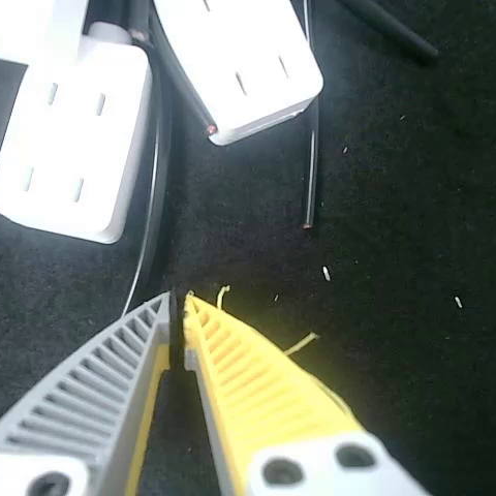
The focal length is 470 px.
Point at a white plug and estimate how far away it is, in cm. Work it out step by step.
Position in the image: (65, 173)
Opposite edges: (50, 231), (103, 22)
Size in the image = sqrt((103 - 50)^2 + (231 - 22)^2) = 216 px
Real size: about 6.6 cm
Distance from the camera = focal length * real size / size in the image = 470 * 6.6 / 216 = 14.4 cm
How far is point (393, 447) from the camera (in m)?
0.154
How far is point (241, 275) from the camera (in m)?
0.157
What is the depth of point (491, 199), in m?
0.163
